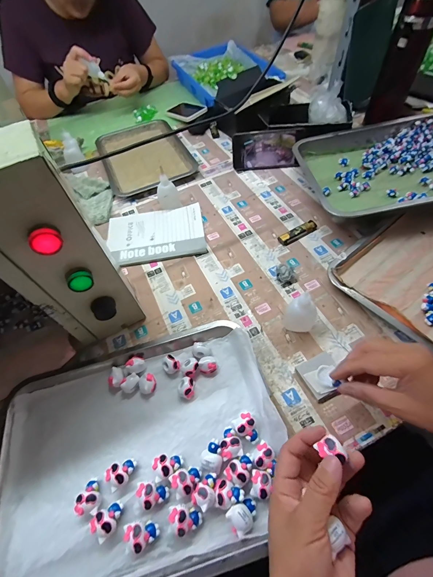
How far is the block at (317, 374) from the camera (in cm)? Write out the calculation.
Opposite edges: (311, 358), (332, 397)
Actual span ≈ 6.0 cm
Span in the image = √((332 − 311)² + (397 − 358)²) = 44 px
Focal length ≈ 270 px
Distance from the camera = focal length × actual span ÷ span in the image = 270 × 6.0 ÷ 44 = 36.8 cm
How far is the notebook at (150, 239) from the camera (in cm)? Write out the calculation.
Opposite edges: (106, 245), (203, 228)
Actual span ≈ 20.2 cm
Span in the image = √((203 − 106)² + (245 − 228)²) = 98 px
Distance from the camera = focal length × actual span ÷ span in the image = 270 × 20.2 ÷ 98 = 55.7 cm
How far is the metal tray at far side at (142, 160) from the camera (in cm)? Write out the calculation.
Opposite edges: (105, 170), (184, 145)
Actual span ≈ 22.4 cm
Span in the image = √((184 − 105)² + (170 − 145)²) = 83 px
Distance from the camera = focal length × actual span ÷ span in the image = 270 × 22.4 ÷ 83 = 72.9 cm
